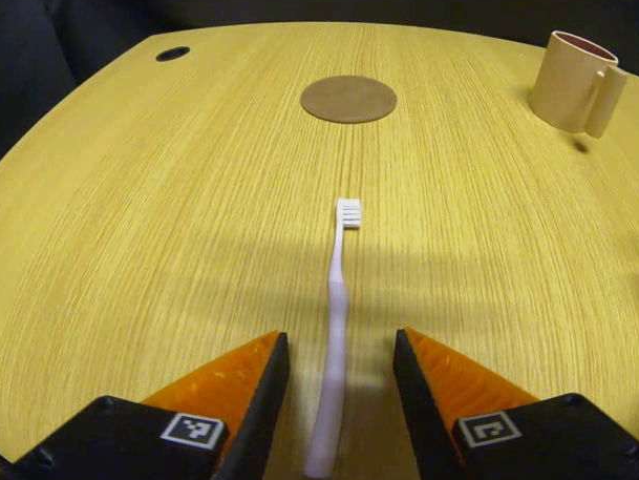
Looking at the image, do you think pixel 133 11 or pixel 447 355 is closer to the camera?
pixel 447 355

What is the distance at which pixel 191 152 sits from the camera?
249mm

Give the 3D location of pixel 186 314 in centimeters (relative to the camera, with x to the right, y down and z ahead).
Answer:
(-7.5, 4.9, 17.4)

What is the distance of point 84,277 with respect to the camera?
186mm

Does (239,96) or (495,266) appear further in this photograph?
(239,96)

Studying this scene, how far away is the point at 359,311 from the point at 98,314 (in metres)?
0.159

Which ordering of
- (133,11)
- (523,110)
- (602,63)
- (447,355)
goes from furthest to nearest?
(133,11)
(523,110)
(602,63)
(447,355)

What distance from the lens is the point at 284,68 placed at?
327mm

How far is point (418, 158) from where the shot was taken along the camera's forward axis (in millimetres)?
235

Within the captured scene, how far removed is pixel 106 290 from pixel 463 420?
0.205 m

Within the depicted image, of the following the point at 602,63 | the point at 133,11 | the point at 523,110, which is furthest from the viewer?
the point at 133,11

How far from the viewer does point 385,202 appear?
21.2 cm

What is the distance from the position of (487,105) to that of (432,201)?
0.164m

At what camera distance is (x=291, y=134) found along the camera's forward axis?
0.255 m

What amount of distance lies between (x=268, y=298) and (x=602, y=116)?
1.046ft

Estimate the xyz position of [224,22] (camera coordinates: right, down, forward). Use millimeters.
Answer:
(-177, -416, 448)

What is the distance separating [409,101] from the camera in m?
0.281

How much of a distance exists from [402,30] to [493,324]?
0.478 meters

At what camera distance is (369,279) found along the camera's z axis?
0.595 ft

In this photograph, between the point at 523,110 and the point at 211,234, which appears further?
the point at 523,110

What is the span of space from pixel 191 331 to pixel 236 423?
95mm

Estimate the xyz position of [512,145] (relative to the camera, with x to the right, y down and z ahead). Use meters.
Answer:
(0.165, -0.088, 0.241)

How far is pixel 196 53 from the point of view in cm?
37.6
